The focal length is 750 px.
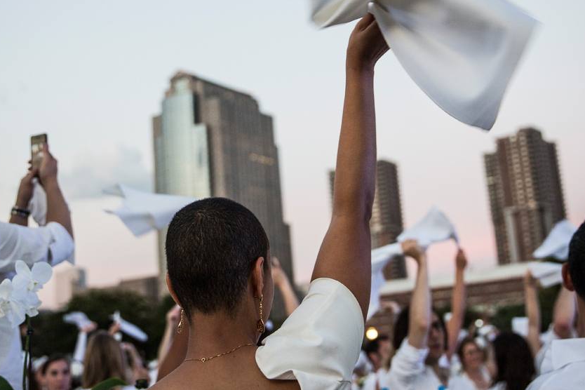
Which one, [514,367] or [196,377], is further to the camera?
[514,367]

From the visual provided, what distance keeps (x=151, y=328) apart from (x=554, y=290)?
34.3 meters

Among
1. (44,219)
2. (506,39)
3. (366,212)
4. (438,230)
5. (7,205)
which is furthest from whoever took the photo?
(438,230)

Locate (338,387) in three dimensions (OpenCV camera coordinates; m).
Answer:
(0.10, 0.44, 1.71)

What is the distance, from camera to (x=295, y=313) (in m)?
1.73

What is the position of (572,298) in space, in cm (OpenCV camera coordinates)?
(204, 75, 549)

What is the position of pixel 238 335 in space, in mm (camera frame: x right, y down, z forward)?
(-129, 339, 1821)

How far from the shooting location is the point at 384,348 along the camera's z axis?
964cm

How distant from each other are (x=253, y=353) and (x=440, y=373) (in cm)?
460

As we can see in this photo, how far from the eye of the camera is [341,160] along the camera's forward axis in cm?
188

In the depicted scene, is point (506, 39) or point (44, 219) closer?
point (506, 39)

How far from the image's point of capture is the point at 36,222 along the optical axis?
12.4 ft

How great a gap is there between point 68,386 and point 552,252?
16.9 ft

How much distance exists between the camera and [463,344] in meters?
8.14

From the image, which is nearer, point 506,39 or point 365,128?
point 506,39

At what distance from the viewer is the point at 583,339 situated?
9.33 feet

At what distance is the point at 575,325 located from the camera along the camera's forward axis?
651cm

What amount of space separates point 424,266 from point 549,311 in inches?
2438

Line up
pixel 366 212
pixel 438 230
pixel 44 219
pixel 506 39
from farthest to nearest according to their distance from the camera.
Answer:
pixel 438 230, pixel 44 219, pixel 366 212, pixel 506 39

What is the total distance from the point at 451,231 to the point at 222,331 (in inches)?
177

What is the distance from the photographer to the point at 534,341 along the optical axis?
292 inches

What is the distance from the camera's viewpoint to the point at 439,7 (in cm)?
166

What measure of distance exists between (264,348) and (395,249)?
13.1 ft
